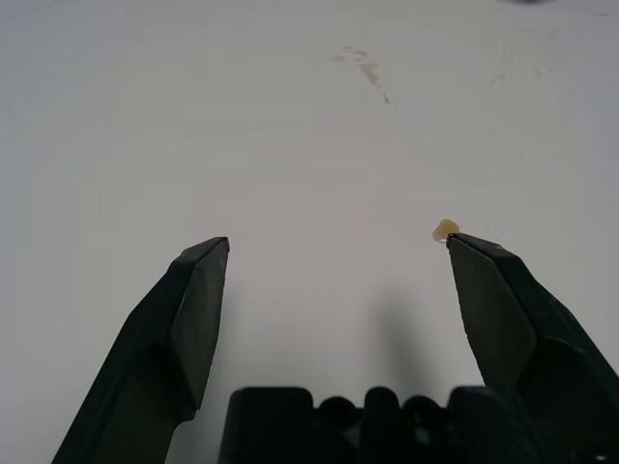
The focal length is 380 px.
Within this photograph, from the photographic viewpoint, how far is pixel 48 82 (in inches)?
10.61

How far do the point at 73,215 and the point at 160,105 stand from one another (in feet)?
0.345

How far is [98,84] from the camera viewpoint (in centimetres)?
27.3

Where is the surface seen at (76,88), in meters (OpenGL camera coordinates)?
(-0.165, 0.103, -0.267)

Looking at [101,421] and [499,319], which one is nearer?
[101,421]

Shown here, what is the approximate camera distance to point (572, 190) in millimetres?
224

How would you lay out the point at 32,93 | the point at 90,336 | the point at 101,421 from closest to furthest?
the point at 101,421 < the point at 90,336 < the point at 32,93

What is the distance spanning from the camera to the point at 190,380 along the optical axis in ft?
0.264

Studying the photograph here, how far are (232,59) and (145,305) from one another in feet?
0.914

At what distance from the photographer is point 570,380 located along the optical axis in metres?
0.072

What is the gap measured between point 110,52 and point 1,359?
257 mm

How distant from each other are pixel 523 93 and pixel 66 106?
13.08 inches

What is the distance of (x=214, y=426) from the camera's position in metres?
0.132

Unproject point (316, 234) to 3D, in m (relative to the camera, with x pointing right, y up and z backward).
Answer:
(0.003, 0.000, -0.193)

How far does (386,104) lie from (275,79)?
3.41 inches

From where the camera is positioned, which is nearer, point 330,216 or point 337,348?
point 337,348

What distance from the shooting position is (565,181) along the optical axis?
23.0 centimetres

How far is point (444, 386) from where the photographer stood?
5.75 inches

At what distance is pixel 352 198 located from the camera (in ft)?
0.693

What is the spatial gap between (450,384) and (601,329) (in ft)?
0.251

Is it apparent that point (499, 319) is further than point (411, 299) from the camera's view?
No

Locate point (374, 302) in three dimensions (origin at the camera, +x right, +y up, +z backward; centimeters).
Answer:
(2.9, -3.0, -16.9)

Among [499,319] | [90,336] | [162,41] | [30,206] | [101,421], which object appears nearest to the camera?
[101,421]
